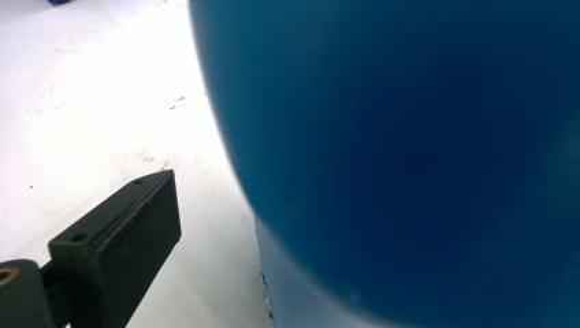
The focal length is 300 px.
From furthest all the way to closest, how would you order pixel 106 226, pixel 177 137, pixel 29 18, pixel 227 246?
pixel 29 18
pixel 177 137
pixel 227 246
pixel 106 226

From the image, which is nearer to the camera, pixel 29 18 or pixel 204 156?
pixel 204 156

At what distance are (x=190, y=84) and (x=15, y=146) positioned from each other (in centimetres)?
12.4

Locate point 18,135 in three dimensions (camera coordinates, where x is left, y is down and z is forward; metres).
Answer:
(0.187, -0.019, 0.204)

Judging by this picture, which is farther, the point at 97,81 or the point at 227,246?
the point at 97,81

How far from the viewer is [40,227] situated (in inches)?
6.71

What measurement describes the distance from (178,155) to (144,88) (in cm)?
7.3

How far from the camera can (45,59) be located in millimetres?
246

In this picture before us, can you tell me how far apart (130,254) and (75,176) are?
15.5 centimetres

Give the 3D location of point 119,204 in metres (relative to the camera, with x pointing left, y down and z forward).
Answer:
(0.043, 0.010, 0.074)

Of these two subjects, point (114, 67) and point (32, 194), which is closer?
point (32, 194)

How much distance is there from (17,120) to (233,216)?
176 mm

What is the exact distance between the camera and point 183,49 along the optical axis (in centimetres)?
25.6

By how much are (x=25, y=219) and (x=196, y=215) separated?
9.9cm

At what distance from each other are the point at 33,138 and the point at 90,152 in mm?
44

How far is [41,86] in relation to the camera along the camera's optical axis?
0.751ft

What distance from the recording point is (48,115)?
0.21 m

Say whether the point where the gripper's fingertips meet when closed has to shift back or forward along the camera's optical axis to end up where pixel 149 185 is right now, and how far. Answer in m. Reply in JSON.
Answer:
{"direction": "back", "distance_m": 0.027}

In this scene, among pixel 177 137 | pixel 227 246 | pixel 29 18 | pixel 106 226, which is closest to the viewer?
pixel 106 226

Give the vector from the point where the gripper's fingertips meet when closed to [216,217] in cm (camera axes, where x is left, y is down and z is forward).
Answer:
(5.2, 2.6, 6.4)

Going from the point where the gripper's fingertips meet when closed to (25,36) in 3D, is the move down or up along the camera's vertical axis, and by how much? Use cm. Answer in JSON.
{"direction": "up", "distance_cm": 11.9}

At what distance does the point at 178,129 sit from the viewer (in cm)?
21.1

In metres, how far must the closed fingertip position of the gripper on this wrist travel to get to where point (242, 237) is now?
0.08

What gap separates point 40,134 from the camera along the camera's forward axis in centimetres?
20.5

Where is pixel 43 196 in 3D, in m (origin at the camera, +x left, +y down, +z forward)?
(0.151, 0.020, 0.181)

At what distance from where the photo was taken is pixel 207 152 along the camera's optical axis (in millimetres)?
201

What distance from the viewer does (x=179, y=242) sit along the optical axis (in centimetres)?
16.8
